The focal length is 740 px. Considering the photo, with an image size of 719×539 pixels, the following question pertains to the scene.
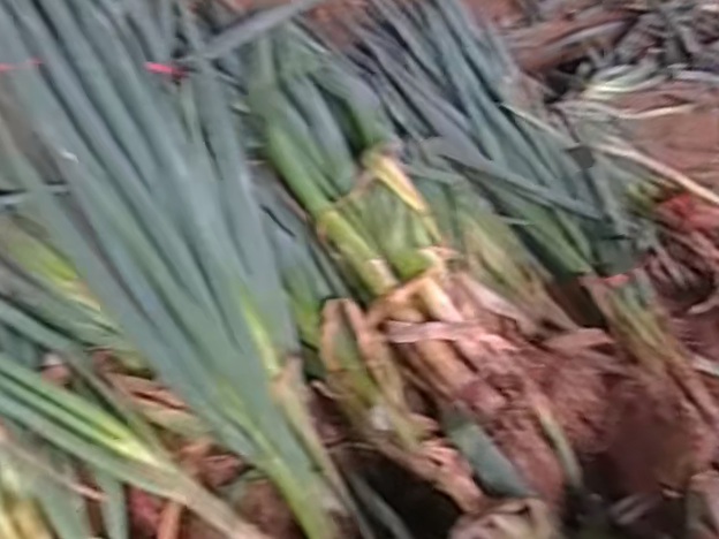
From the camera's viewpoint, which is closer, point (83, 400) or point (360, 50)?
point (83, 400)

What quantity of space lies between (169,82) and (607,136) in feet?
2.545

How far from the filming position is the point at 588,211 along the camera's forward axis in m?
1.125

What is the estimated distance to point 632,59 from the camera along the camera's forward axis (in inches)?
68.84

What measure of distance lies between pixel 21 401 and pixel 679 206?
97.2 cm

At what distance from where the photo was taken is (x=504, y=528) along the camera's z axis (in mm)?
675

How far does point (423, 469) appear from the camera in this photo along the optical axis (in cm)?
76.0

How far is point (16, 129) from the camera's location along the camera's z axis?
765 mm

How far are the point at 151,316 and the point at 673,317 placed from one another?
0.743 metres

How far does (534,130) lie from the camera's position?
47.48 inches

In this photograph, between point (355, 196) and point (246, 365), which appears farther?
point (355, 196)

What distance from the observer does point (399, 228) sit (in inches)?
34.96

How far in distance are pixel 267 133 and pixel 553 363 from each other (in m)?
0.445

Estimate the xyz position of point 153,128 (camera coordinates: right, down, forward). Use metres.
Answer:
(-0.229, -0.157, 0.820)

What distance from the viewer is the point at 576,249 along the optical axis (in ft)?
3.615

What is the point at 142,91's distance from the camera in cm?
84.1

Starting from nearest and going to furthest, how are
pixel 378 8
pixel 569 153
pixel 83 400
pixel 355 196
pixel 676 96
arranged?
pixel 83 400, pixel 355 196, pixel 569 153, pixel 378 8, pixel 676 96

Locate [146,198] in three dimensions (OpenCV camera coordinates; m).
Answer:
(-0.226, -0.075, 0.782)

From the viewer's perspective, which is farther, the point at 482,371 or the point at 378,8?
the point at 378,8

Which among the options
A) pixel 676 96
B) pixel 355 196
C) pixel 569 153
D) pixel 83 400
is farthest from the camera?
pixel 676 96

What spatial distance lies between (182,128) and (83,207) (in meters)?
0.188

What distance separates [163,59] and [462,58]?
529mm

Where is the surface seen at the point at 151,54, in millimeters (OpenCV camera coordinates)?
(-279, -288, 987)
